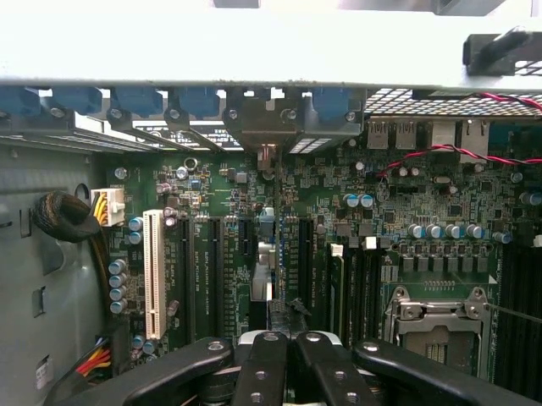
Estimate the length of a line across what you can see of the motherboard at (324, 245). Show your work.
Real span ≈ 27.4 cm
Edges: (109, 237), (502, 253)
Apparent span = sqrt((502 - 109)^2 + (253 - 237)^2) = 393 px
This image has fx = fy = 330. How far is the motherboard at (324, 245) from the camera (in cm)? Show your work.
Distance = focal length * real span / apparent span = 330 * 27.4 / 393 = 23.0 cm
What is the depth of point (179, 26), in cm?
7.3
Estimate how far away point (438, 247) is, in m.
0.230
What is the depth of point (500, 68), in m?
0.076
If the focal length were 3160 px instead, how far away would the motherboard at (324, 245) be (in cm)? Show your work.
Distance = focal length * real span / apparent span = 3160 * 27.4 / 393 = 220.3 cm
